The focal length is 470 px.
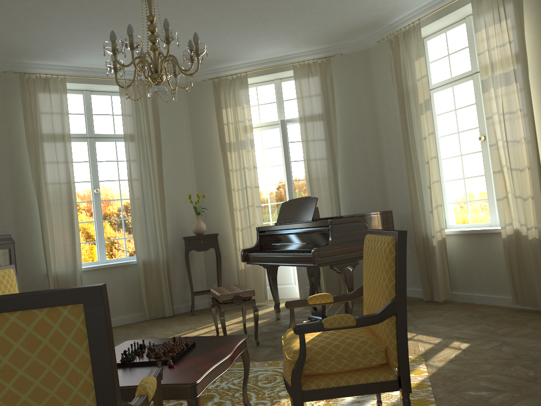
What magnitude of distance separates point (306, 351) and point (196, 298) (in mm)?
5032

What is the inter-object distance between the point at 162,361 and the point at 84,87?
5.29m

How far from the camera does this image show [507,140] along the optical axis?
482cm

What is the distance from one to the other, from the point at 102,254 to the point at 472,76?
546cm

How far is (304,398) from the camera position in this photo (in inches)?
88.1

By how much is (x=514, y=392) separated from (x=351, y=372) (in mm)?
1285

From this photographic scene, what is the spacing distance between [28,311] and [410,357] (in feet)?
10.6

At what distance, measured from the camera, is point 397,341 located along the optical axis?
89.8 inches

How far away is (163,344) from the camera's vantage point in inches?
107

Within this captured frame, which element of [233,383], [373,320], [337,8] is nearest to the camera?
[373,320]

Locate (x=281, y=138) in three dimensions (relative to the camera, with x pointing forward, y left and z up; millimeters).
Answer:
(7282, -168, 998)

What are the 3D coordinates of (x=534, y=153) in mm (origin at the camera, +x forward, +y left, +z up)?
(4647, -2623, 495)

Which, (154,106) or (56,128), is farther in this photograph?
(154,106)

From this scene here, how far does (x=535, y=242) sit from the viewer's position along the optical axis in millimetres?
4632

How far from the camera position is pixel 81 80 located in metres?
6.54

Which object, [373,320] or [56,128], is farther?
[56,128]

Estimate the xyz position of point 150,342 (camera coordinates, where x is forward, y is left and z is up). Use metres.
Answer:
(3.11, 0.79, -0.92)

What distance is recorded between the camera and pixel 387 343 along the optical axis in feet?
7.64

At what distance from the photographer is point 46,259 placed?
19.3 feet

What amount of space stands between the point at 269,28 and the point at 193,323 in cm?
388

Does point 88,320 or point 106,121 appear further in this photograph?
point 106,121

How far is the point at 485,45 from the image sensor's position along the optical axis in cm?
500

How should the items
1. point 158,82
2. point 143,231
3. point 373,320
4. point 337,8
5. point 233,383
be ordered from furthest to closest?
point 143,231, point 337,8, point 233,383, point 158,82, point 373,320
